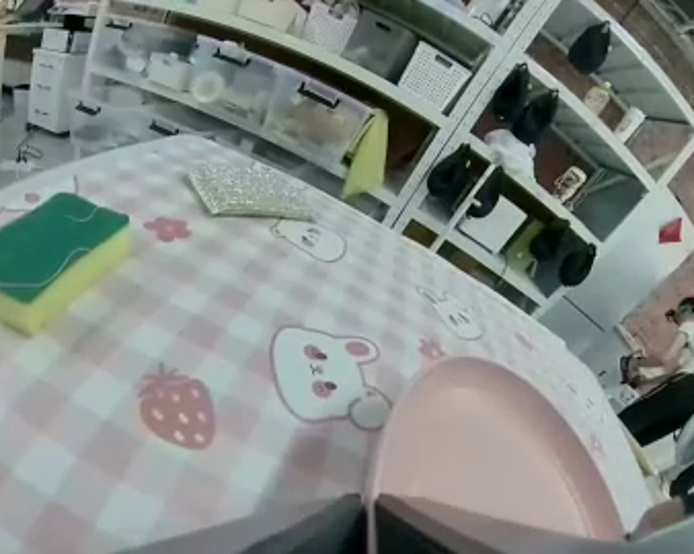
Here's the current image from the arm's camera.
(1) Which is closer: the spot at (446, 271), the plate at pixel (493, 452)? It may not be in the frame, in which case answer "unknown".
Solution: The plate at pixel (493, 452) is nearer the lens.
